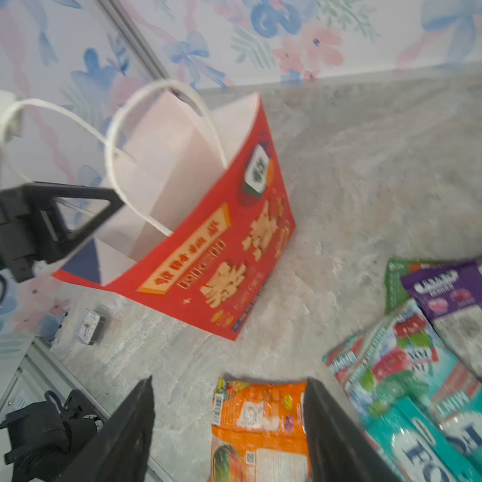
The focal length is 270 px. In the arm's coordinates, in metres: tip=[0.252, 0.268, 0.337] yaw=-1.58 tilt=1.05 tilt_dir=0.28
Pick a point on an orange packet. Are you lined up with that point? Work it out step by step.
Orange packet: pixel (260, 421)
Spot straight below the gripper: (338, 401)
Gap right in the image: about -0.096 m
Gap up in the image: about -0.019 m
Image right, in the arm's axes = (cos(yaw), sin(yaw)) = (cos(-1.58), sin(-1.58)) = (-0.009, -1.000)
Image up, in the arm's axes = (-sin(yaw), cos(yaw)) = (1.000, -0.009)
Move = gap right * image right + gap up * image up = -0.096 * (-0.009, -1.000) + (-0.019) * (1.000, -0.009) = (-0.018, 0.096) m
Target = tip + move = (0.252, 0.268) + (-0.018, 0.096) = (0.234, 0.364) m
Length of the move = sqrt((-0.018)^2 + 0.096^2) = 0.098 m
Lined up (within 0.02 m)? 0.098 >= 0.02, so no
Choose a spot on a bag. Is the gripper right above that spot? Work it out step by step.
Bag: pixel (230, 250)
Spot straight below the gripper: (338, 401)
Gap right in the image: about -0.060 m
Gap up in the image: about 0.130 m
Image right, in the arm's axes = (cos(yaw), sin(yaw)) = (cos(-1.58), sin(-1.58)) = (-0.009, -1.000)
Image up, in the arm's axes = (-sin(yaw), cos(yaw)) = (1.000, -0.009)
Move = gap right * image right + gap up * image up = -0.060 * (-0.009, -1.000) + 0.130 * (1.000, -0.009) = (0.131, 0.059) m
Target = tip + move = (0.252, 0.268) + (0.131, 0.059) = (0.383, 0.327) m
Length of the move = sqrt(0.131^2 + 0.059^2) = 0.144 m
Lined up (within 0.02 m)? 0.144 >= 0.02, so no
